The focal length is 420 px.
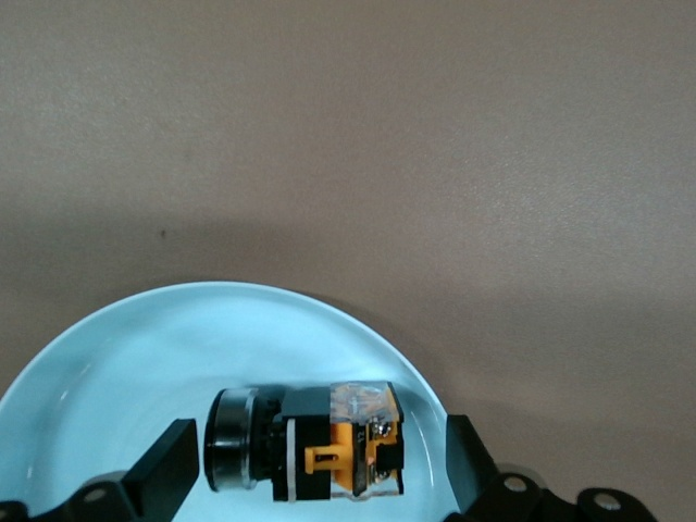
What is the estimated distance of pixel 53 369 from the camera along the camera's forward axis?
0.502 feet

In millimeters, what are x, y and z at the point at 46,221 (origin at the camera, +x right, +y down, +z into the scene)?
(-116, -17, 159)

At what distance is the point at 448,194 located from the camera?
0.161m

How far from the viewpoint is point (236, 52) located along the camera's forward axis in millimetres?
154

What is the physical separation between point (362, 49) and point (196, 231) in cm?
9.2

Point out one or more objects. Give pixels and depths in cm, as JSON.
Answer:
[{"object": "light blue plate", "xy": [132, 360], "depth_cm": 16.3}, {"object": "orange switch", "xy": [310, 440], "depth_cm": 13.5}]

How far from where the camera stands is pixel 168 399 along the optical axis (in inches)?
6.49

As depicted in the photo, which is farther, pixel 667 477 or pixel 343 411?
pixel 667 477

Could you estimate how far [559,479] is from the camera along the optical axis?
17.3 centimetres

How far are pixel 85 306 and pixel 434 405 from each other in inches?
5.45

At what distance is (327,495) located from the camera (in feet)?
0.442

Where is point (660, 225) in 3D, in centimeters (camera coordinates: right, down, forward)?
(12.1, -1.6, 16.3)

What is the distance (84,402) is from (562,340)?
0.626ft

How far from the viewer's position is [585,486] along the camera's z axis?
6.85 inches

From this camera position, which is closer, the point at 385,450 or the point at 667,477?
the point at 385,450

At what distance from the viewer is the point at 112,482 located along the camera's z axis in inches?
4.25

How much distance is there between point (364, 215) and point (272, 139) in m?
0.045
